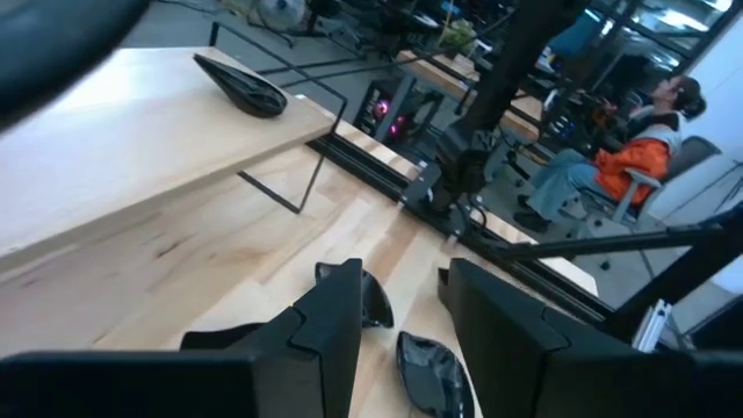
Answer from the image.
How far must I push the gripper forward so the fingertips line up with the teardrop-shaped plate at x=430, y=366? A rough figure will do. roughly 22 cm
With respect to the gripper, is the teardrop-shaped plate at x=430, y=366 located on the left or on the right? right
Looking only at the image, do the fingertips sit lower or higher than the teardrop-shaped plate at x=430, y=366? higher
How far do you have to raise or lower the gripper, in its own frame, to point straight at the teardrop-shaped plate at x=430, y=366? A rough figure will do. down by 23 cm
